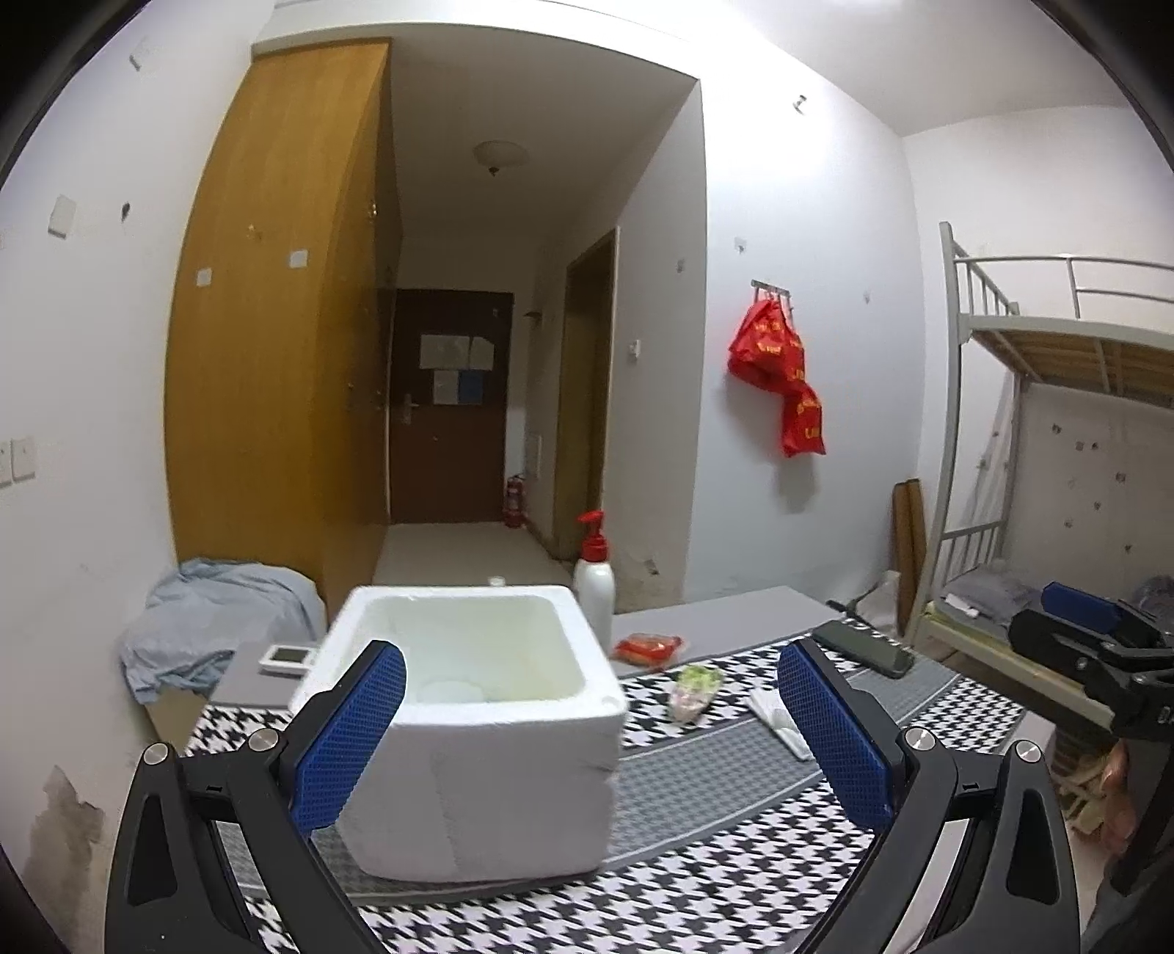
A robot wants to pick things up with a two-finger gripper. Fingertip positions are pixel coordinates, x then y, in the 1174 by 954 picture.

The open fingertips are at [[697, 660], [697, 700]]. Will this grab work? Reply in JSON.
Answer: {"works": false, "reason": "finger_hits_object"}

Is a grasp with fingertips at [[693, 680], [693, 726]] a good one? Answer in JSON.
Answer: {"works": true}

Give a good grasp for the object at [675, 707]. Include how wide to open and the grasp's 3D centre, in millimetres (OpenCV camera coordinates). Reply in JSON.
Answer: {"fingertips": [[668, 689], [720, 704]], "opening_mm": 63, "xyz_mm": [114, 207, 463]}

